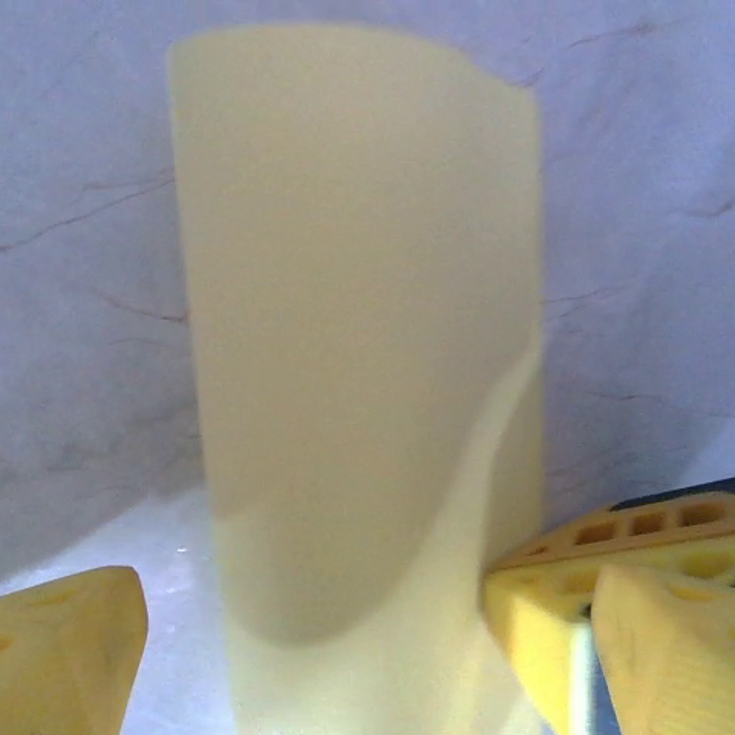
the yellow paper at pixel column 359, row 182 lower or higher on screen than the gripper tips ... Higher.
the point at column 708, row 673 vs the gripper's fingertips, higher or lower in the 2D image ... Lower.
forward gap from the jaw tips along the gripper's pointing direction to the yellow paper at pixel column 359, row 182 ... 5cm.
